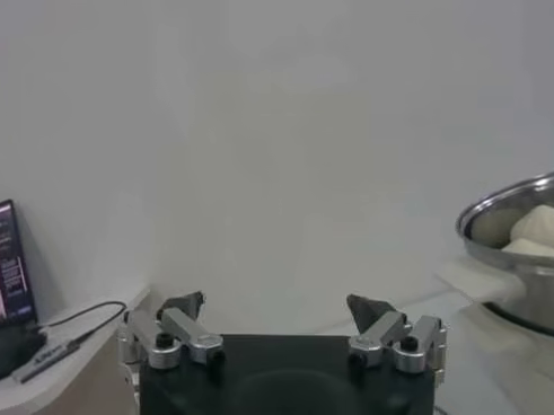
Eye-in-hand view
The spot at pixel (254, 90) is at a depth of 683 mm.
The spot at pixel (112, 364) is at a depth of 774 mm.
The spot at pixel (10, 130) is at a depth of 720 mm.
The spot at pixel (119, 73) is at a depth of 692 mm.
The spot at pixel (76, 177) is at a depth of 725 mm.
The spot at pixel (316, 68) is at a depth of 671 mm.
